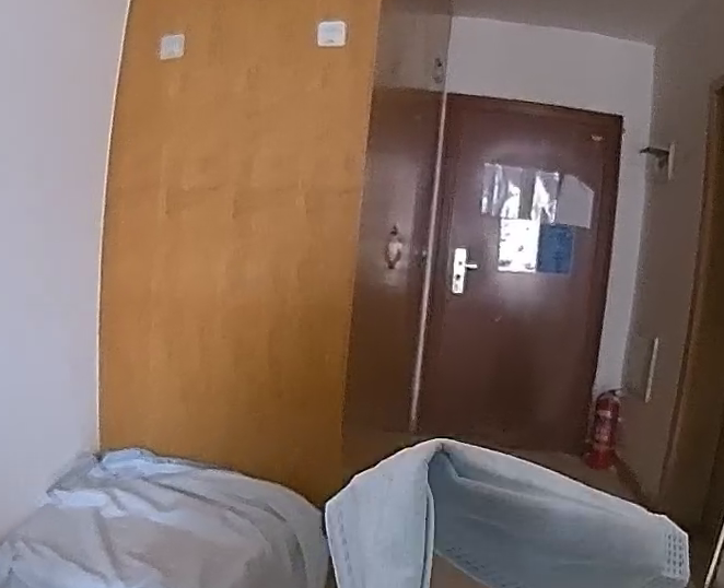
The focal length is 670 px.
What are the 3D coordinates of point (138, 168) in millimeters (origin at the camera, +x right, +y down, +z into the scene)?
(-499, -298, 1453)

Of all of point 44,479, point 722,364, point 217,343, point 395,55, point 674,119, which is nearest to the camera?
point 44,479

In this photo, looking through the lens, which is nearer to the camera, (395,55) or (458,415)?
(395,55)

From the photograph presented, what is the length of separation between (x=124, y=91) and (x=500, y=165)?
2.72 m

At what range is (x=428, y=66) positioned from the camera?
8.590ft

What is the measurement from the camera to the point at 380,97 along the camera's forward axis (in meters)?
1.48

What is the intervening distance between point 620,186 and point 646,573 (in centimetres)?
392.4

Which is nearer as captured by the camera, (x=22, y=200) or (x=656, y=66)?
(x=22, y=200)

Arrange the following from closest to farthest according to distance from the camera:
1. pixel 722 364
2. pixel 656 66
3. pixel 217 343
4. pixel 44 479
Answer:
pixel 44 479, pixel 217 343, pixel 722 364, pixel 656 66

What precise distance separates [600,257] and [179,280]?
2896 millimetres

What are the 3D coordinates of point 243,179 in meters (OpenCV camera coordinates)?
(-0.251, -0.250, 1.420)

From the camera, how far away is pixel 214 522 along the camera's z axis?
1.22 meters

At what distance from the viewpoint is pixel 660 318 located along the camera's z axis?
10.317 feet

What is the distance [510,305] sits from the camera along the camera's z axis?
12.556ft

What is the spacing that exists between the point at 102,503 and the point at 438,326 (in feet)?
9.23

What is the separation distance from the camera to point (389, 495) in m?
0.10

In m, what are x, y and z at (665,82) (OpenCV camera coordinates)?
(1.664, -1.271, 3.416)

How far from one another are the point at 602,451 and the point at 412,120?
7.495 feet

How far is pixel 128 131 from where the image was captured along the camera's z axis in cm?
145.3

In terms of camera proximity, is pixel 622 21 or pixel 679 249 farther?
pixel 622 21

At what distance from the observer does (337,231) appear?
1397 millimetres

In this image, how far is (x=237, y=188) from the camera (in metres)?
1.42

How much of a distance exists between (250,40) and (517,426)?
118.21 inches
